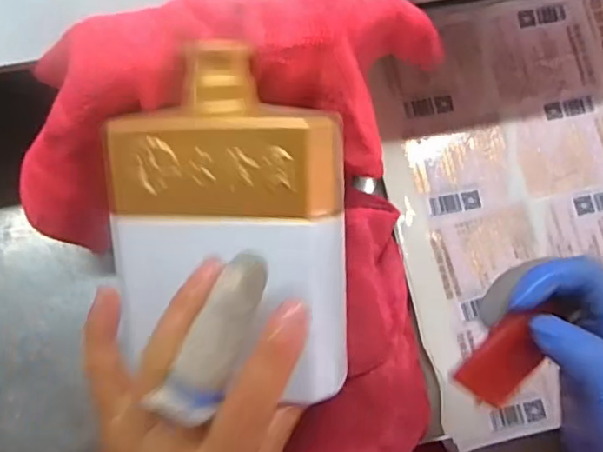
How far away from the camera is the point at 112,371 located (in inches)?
9.58

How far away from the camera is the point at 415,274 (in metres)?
0.389

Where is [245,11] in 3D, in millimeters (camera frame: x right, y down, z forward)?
(-26, -101, 274)

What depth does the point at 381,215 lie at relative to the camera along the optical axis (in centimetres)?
37.2

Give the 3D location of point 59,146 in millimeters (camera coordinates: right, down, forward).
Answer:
(-122, -40, 291)

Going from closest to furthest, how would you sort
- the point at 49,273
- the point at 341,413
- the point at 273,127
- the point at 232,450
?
the point at 232,450, the point at 273,127, the point at 341,413, the point at 49,273

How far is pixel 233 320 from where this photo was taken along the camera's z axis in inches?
8.77

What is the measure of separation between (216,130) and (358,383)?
173 mm

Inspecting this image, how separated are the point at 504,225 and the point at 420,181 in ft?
0.219

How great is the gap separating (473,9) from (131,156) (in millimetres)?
302

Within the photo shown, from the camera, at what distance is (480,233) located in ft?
1.336

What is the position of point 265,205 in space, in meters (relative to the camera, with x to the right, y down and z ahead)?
(-0.016, -0.009, 0.256)

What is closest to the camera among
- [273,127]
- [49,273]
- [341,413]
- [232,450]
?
[232,450]

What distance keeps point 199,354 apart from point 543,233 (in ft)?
0.937

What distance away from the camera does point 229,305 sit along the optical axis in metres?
0.223

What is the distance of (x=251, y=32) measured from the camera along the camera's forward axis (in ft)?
0.895

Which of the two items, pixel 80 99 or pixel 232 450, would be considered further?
pixel 80 99

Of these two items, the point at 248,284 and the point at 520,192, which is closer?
the point at 248,284

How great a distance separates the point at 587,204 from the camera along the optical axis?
0.416m

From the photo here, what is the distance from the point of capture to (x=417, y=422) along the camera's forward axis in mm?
349

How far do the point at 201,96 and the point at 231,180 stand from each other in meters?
0.043

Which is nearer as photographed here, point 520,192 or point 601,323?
point 601,323

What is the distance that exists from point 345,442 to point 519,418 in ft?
0.421
